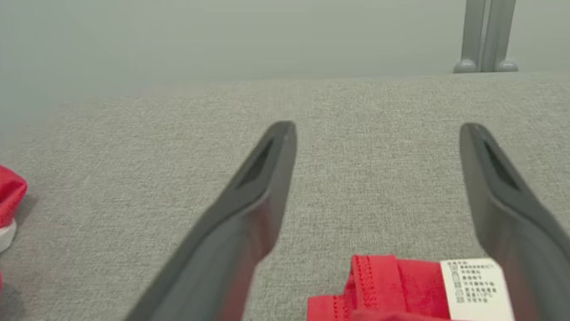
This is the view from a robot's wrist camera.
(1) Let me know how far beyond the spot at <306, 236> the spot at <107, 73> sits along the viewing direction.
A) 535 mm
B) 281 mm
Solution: A
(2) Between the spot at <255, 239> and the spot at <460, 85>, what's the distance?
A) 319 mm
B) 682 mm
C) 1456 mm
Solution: A
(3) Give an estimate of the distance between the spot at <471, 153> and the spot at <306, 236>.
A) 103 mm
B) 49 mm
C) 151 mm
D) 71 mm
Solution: C
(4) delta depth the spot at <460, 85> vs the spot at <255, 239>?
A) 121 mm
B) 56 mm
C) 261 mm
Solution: C
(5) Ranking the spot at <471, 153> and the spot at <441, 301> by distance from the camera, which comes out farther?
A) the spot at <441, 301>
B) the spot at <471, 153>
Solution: A
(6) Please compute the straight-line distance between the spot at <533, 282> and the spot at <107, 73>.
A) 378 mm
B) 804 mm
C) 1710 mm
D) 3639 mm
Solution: B
